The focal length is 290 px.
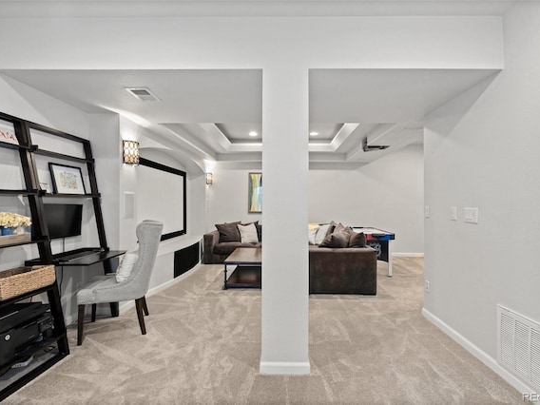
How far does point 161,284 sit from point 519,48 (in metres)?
4.74

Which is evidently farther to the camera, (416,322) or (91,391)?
(416,322)

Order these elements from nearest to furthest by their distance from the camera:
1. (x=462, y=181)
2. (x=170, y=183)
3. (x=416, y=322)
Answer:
(x=462, y=181) < (x=416, y=322) < (x=170, y=183)

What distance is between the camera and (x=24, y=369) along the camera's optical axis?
235 cm

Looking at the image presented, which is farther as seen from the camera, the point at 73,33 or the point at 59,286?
the point at 59,286

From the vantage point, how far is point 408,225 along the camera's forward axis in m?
7.07

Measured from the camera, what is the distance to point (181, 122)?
3.79 m

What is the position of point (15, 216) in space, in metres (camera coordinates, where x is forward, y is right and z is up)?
(2.30, -1.95, -0.11)

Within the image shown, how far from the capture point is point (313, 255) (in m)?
4.10

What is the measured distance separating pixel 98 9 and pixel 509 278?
3.65m

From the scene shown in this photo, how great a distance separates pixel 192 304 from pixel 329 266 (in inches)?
74.8

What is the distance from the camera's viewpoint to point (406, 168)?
7122 millimetres

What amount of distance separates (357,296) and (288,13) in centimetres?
345

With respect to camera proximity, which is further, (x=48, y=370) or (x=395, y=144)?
(x=395, y=144)

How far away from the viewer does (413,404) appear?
187cm

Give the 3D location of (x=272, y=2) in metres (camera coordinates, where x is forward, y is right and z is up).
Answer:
(2.10, 0.02, 1.45)

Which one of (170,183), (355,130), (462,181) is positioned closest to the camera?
(462,181)

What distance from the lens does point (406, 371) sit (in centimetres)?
222

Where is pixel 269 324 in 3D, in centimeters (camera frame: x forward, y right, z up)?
(223, 0, -94)

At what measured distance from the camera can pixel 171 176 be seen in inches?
233

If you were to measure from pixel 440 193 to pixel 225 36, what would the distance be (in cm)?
253

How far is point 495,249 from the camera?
223 centimetres

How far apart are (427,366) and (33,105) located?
13.5 ft
